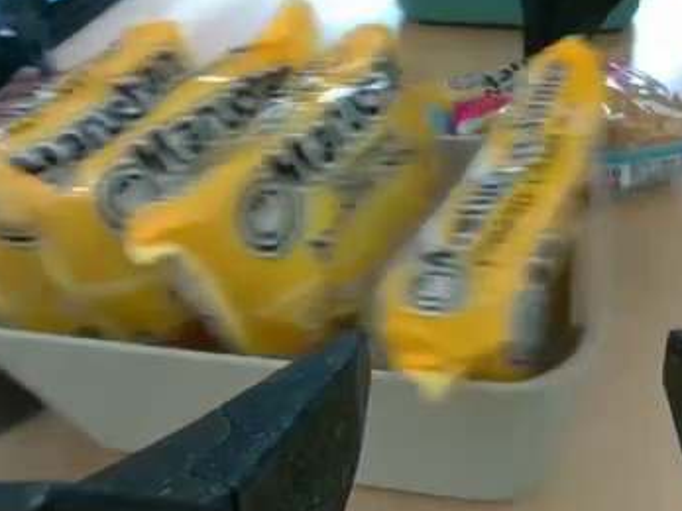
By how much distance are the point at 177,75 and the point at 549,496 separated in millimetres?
204

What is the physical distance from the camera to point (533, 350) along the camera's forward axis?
6.01 inches

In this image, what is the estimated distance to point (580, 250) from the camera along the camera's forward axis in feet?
0.571

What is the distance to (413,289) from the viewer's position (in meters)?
0.151

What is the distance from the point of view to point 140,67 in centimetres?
24.5

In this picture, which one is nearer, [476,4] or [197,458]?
[197,458]

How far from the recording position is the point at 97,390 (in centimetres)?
21.0

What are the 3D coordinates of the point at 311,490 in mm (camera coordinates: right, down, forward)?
(-3, 29, 80)

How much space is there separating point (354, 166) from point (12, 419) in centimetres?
17.4

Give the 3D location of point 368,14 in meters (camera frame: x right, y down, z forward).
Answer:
(0.022, -0.187, 0.493)

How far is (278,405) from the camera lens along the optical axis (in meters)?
0.078

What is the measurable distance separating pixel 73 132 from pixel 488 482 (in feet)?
0.565

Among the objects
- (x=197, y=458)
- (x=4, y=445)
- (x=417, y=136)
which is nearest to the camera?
(x=197, y=458)

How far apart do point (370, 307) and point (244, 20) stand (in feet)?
1.222

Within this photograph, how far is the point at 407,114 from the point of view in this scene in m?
0.223

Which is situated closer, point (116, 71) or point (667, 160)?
point (116, 71)

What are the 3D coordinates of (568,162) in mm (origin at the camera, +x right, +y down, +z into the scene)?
(63, -26, 168)

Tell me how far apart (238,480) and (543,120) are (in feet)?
0.484

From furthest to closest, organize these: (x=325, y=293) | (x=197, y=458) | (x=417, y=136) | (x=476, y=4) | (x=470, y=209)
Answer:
(x=476, y=4) > (x=417, y=136) > (x=325, y=293) > (x=470, y=209) > (x=197, y=458)

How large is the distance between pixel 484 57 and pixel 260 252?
0.306m

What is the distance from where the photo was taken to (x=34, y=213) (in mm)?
193

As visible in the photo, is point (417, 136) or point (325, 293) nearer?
point (325, 293)

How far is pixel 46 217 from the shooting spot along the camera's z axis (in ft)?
0.631
